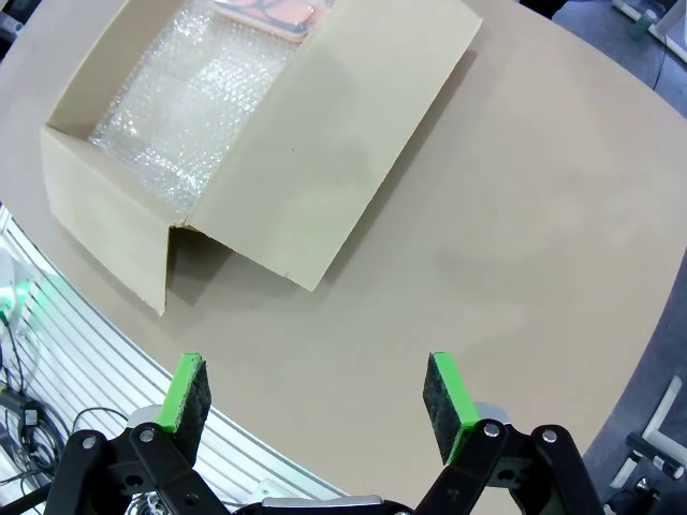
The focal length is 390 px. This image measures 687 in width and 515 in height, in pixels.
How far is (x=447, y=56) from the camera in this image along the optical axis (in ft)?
1.09

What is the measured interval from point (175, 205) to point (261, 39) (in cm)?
22.1

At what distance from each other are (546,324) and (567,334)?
2.7 centimetres

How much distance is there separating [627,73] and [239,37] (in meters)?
0.48

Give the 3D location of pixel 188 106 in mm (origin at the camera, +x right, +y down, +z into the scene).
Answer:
(-184, -187, 405)

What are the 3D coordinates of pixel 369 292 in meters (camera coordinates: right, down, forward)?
(0.025, 0.026, 0.375)

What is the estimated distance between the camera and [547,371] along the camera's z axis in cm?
34.8

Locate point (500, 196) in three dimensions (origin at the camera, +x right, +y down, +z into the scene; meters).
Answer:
(0.156, -0.069, 0.362)

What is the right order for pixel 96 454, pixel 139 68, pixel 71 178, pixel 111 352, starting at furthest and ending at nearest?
1. pixel 111 352
2. pixel 139 68
3. pixel 71 178
4. pixel 96 454

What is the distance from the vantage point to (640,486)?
1.01 m

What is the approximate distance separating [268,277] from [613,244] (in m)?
0.37

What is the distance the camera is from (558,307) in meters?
0.35

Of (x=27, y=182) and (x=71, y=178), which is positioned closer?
(x=71, y=178)

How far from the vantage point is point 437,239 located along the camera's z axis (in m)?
0.37

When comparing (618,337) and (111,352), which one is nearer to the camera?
(618,337)

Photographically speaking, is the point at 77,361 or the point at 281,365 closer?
the point at 281,365

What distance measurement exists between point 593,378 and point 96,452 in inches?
16.76

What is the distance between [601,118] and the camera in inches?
13.78

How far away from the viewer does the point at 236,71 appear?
400 millimetres

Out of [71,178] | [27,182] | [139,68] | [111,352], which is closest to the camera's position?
[71,178]

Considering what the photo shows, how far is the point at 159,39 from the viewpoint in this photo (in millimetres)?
402

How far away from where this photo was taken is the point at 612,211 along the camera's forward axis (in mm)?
345

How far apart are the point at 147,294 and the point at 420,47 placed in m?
0.36
